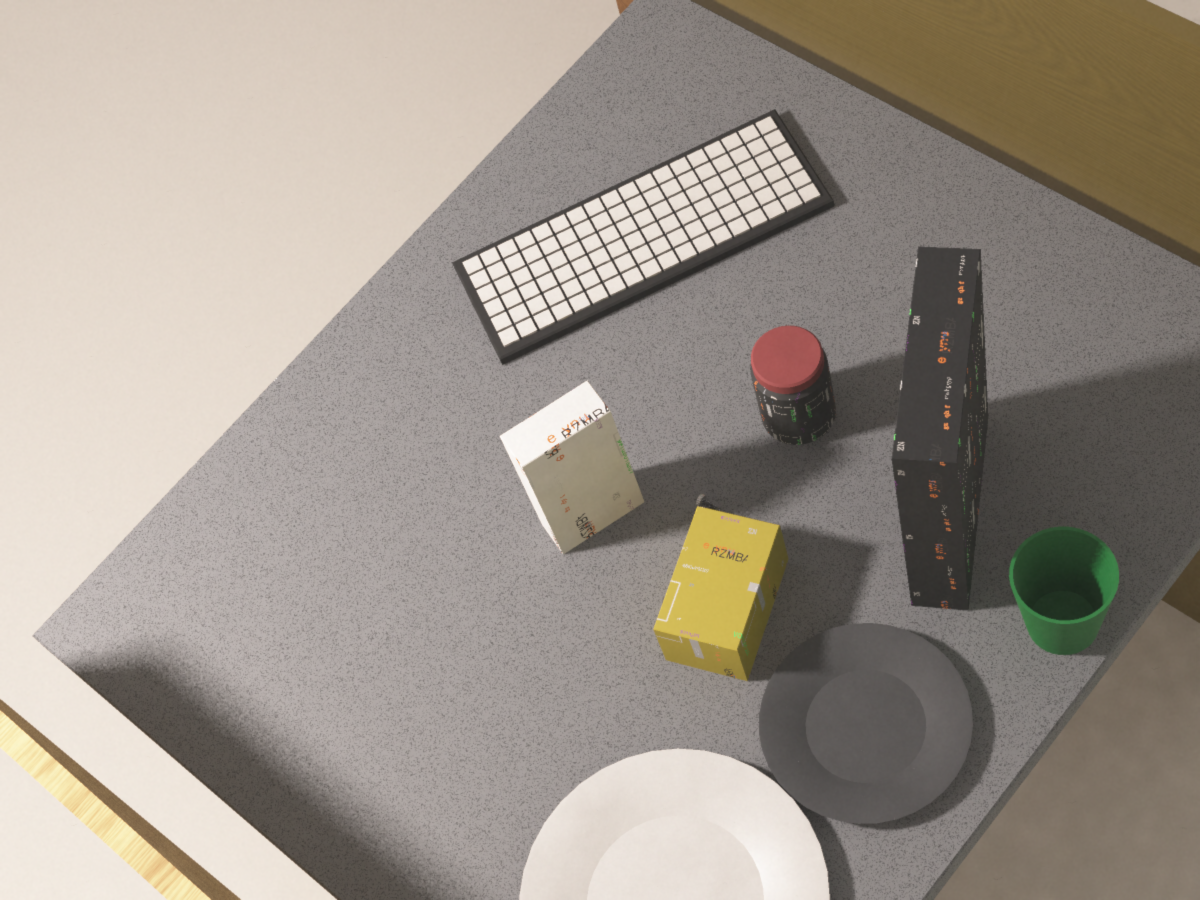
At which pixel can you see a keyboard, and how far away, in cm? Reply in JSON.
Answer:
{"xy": [641, 235], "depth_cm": 198.1}

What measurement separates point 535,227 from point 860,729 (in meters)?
0.616

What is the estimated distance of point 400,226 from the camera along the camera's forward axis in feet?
10.133

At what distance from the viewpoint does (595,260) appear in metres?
1.974

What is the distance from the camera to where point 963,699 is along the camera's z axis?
1.693m

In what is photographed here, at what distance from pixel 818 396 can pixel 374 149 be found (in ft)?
5.066

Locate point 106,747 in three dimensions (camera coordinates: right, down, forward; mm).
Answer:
(-672, 405, 2758)

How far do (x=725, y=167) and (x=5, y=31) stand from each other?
189.1 cm

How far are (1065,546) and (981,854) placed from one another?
889mm

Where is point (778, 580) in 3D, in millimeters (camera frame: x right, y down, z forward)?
(157, 115, 1781)

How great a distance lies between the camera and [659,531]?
183.9 cm

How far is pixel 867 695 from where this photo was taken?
172.2 centimetres

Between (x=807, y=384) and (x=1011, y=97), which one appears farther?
(x=1011, y=97)

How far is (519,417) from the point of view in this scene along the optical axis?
1925 mm

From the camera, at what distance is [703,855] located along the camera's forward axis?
168.2 cm

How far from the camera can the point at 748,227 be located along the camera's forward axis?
1.958 m

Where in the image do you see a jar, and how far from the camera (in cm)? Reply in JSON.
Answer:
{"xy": [793, 385], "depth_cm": 176.2}

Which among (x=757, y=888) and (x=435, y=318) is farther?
(x=435, y=318)

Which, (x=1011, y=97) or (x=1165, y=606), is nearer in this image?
(x=1011, y=97)
